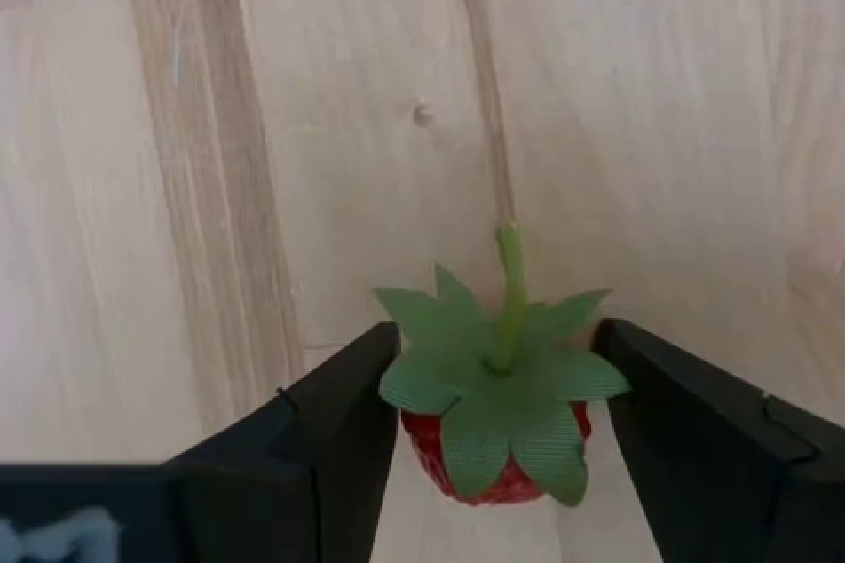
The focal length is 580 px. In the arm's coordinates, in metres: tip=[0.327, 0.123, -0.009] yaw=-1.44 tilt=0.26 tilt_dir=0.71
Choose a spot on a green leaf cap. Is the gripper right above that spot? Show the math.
Green leaf cap: at (499, 368)
Where the gripper would land: (500, 343)
Offset right in the picture ≈ 0.000 m
Offset up in the picture ≈ -0.001 m
Picture right, in the arm's axes = (cos(yaw), sin(yaw)) = (cos(-1.44), sin(-1.44)) = (0.130, -0.991)
Picture up, in the arm's axes = (-sin(yaw), cos(yaw)) = (0.991, 0.130)
Move = offset right × picture right + offset up × picture up = 0.000 × (0.130, -0.991) + (-0.001) × (0.991, 0.130) = (-0.001, 0.000) m
Target = tip + move = (0.327, 0.123) + (-0.001, 0.000) = (0.326, 0.123) m
Distance to move = √((-0.001)² + 0.000²) = 0.001 m
Lined up (within 0.02 m)? 0.001 < 0.02, so yes
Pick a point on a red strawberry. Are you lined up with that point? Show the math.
Red strawberry: at (487, 404)
Where the gripper would land: (500, 343)
Offset right in the picture ≈ -0.002 m
Offset up in the picture ≈ -0.006 m
Picture right, in the arm's axes = (cos(yaw), sin(yaw)) = (cos(-1.44), sin(-1.44)) = (0.130, -0.991)
Picture up, in the arm's axes = (-sin(yaw), cos(yaw)) = (0.991, 0.130)
Move = offset right × picture right + offset up × picture up = -0.002 × (0.130, -0.991) + (-0.006) × (0.991, 0.130) = (-0.006, 0.001) m
Target = tip + move = (0.327, 0.123) + (-0.006, 0.001) = (0.321, 0.124) m
Distance to move = √((-0.006)² + 0.001²) = 0.006 m
Lined up (within 0.02 m)? 0.006 < 0.02, so yes
